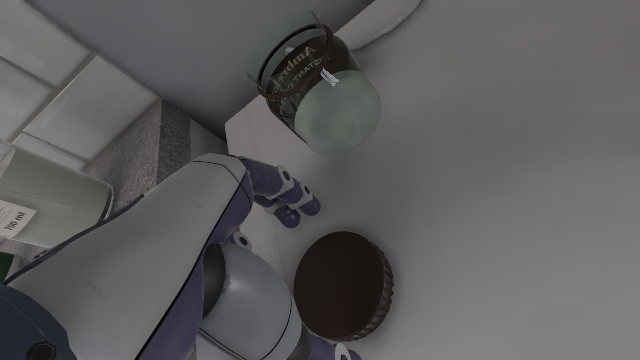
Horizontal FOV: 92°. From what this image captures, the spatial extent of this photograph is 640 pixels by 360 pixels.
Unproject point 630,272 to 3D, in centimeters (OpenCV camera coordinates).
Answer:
(13.8, 4.1, 13.9)

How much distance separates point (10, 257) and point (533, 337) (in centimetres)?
52.2

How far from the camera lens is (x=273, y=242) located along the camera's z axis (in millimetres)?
261

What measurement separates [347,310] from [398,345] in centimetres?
3.3

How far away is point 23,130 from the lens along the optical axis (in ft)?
1.181

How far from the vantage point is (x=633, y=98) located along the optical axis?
16.8 centimetres

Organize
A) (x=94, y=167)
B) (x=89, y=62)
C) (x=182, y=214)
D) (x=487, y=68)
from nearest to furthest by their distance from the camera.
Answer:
(x=182, y=214) < (x=487, y=68) < (x=89, y=62) < (x=94, y=167)

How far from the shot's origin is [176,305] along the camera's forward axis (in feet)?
0.243

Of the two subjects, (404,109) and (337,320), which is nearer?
(337,320)

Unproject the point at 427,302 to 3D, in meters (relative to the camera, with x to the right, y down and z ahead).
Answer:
(0.061, 0.070, 0.178)

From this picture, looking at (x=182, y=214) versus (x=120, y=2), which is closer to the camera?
(x=182, y=214)

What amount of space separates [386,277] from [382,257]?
1.2 cm

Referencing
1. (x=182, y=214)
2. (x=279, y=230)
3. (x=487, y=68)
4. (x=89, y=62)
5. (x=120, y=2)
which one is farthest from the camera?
(x=89, y=62)

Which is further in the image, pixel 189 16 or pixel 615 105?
pixel 189 16

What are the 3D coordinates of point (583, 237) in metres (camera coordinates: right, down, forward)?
(0.129, 0.028, 0.153)

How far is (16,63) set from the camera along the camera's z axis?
309mm

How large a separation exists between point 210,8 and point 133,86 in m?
0.127

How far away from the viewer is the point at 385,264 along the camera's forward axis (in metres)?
0.190

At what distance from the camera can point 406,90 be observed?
0.256 m

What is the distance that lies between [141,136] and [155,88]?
6.0 cm

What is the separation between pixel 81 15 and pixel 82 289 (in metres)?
0.348

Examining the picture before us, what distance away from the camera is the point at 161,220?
0.286ft

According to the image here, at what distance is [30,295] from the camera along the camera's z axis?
6.3 centimetres
